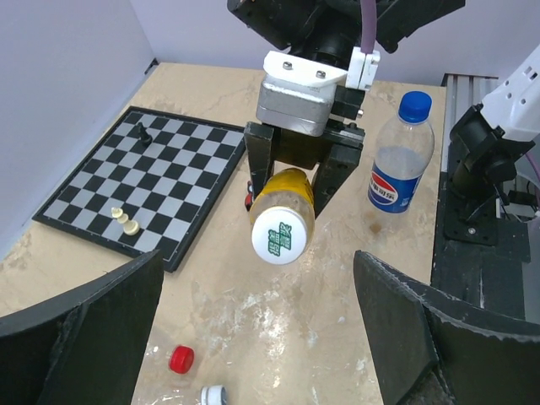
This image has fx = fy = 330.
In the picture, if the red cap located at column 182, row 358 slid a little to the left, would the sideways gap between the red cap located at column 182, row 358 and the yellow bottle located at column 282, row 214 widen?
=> Yes.
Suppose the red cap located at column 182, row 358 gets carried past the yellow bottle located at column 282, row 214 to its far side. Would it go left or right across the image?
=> Right.
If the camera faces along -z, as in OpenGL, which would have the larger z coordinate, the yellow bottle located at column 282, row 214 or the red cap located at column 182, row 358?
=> The yellow bottle.
